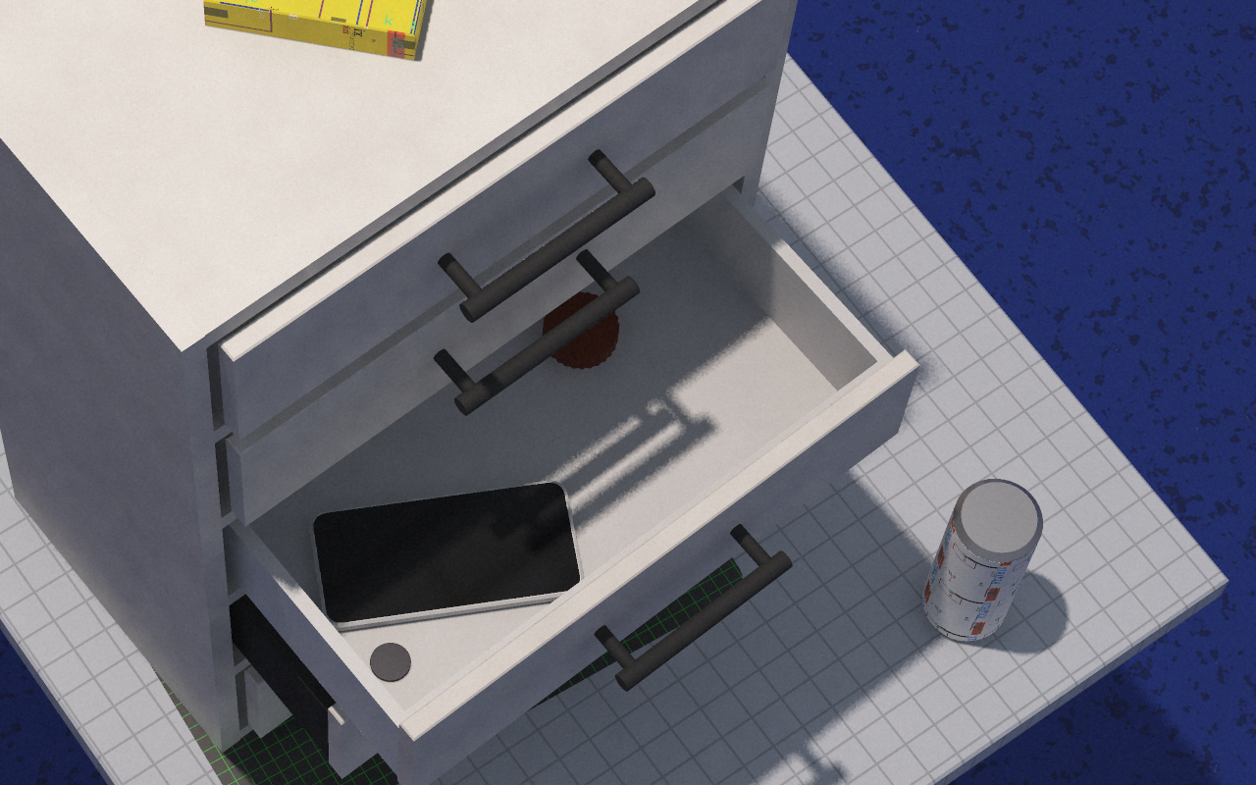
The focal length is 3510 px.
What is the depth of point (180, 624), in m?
1.971
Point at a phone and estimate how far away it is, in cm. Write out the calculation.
Position in the image: (444, 554)
Edges: (316, 573), (575, 536)
Apparent size = sqrt((575 - 316)**2 + (573 - 536)**2) = 262 px
Actual size ~ 14.2 cm
Distance from the camera = focal length * actual size / apparent size = 3510 * 14.2 / 262 = 190.2 cm
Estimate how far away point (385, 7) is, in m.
1.666
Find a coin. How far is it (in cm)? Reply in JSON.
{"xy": [390, 661], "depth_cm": 188.0}
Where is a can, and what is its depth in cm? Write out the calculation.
Position in the image: (981, 559)
Edges: (941, 542), (1022, 577)
Apparent size = sqrt((1022 - 941)**2 + (577 - 542)**2) = 88 px
Actual size ~ 5.2 cm
Distance from the camera = focal length * actual size / apparent size = 3510 * 5.2 / 88 = 207.4 cm
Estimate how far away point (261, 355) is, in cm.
164.1
